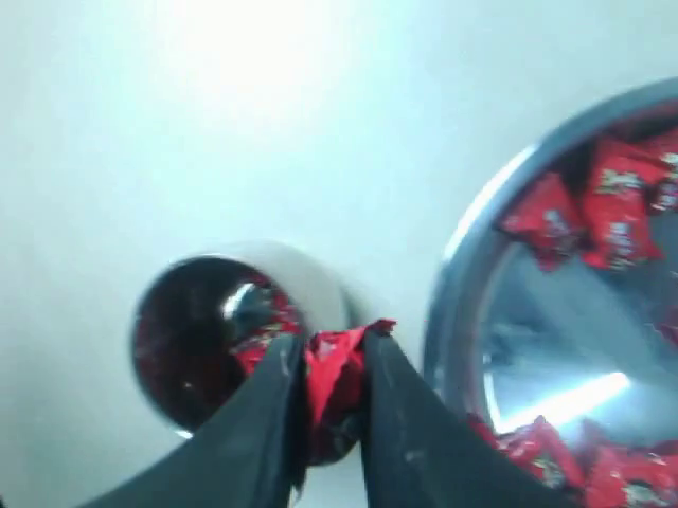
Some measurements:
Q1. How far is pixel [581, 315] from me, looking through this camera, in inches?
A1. 8.8 inches.

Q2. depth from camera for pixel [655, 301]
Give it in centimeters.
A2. 21.8 centimeters.

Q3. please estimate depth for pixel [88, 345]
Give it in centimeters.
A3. 27.2 centimeters.

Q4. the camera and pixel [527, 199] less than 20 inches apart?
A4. Yes.

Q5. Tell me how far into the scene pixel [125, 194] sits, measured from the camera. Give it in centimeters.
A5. 26.8 centimeters.

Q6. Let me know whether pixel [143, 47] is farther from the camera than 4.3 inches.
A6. Yes.

